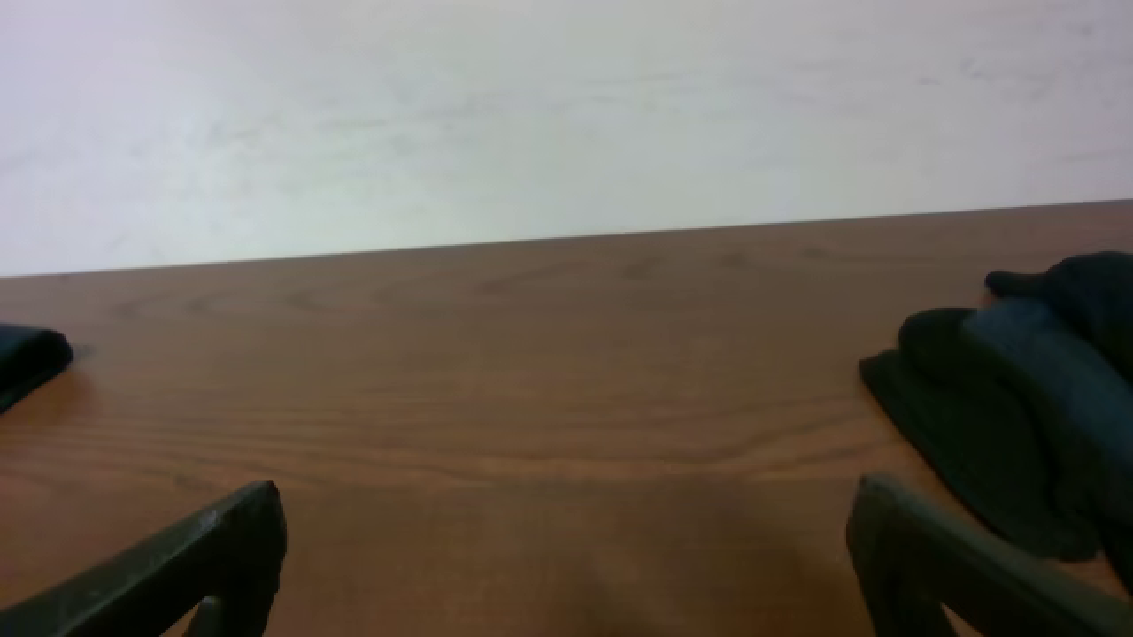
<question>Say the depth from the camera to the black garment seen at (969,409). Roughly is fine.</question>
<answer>The range from the camera to the black garment seen at (969,409) is 31 cm.</answer>
